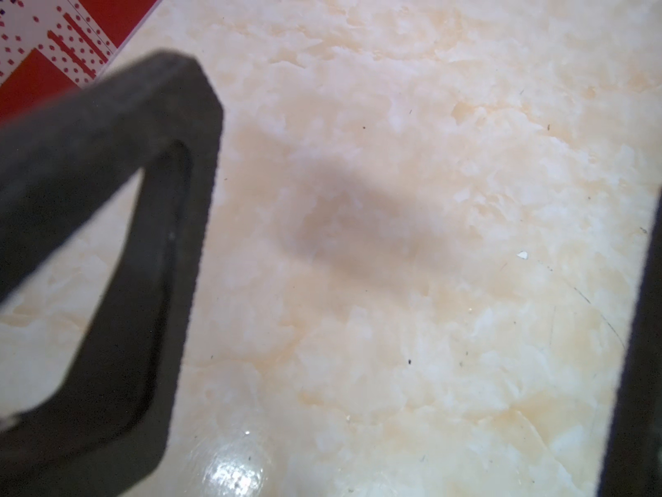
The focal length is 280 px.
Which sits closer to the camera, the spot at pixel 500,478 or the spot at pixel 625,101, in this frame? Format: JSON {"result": "spot at pixel 500,478"}
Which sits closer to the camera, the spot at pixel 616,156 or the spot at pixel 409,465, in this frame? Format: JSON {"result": "spot at pixel 409,465"}
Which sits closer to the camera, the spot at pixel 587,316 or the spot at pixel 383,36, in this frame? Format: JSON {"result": "spot at pixel 587,316"}
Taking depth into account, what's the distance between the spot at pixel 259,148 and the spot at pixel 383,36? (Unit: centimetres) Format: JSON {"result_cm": 14.4}
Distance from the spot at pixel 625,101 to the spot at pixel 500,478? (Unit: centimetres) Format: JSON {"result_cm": 29.4}
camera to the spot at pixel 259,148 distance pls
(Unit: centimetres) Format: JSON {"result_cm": 21.5}
